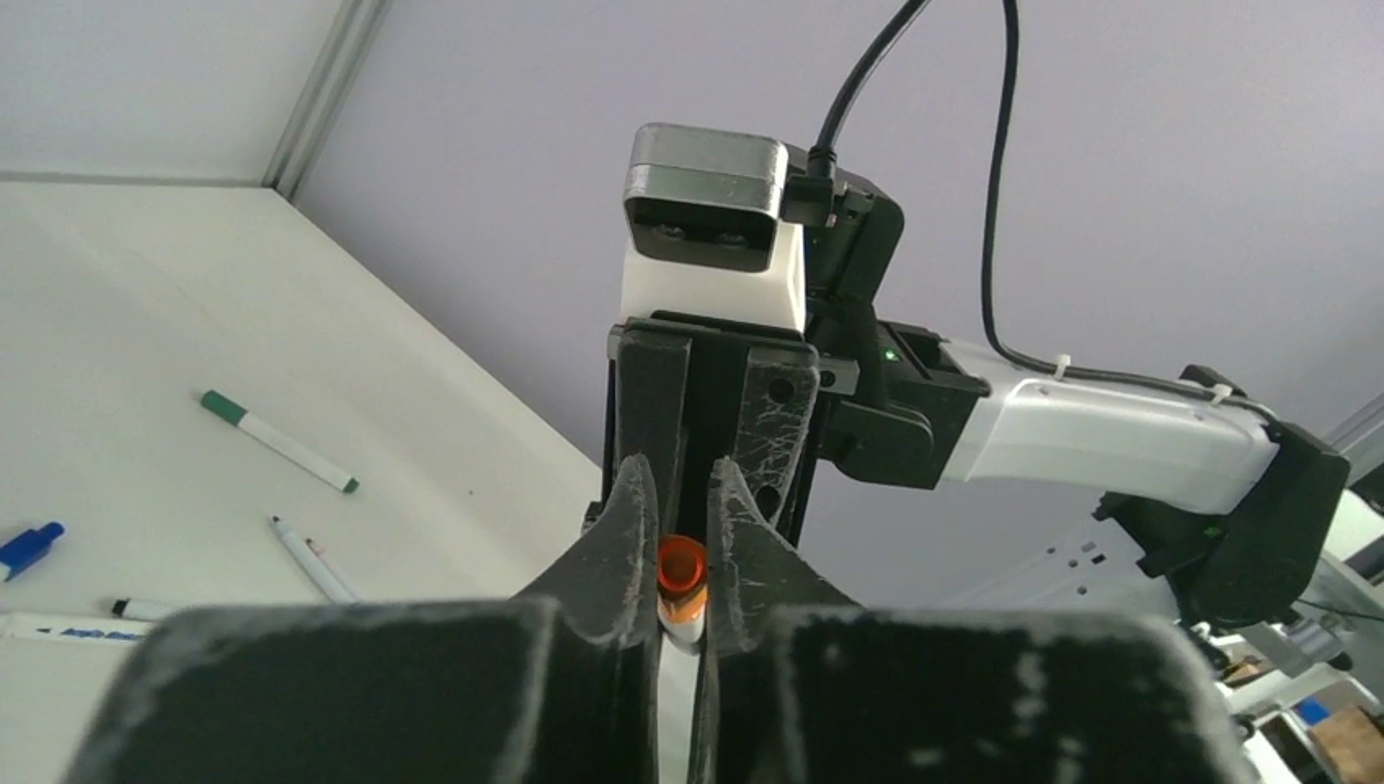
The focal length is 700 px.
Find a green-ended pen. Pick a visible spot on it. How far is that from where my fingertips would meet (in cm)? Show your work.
Where the fingertips would meet: at (688, 478), depth ≈ 14.9 cm
Green-ended pen: at (217, 404), depth ≈ 49.6 cm
Ahead = object depth − fingertip depth = 49.6 − 14.9 = 34.7 cm
Right of the fingertips ≈ -34.0 cm
Down from the fingertips ≈ -1.1 cm
Straight-line distance = √(ahead² + right² + down²) = √(34.7² + (-34.0)² + (-1.1)²) = 48.6 cm
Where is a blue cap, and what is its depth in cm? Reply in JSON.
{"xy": [26, 547], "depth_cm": 35.1}
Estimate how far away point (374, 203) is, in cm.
80.8
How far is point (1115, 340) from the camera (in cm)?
67.2
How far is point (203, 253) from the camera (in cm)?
62.2
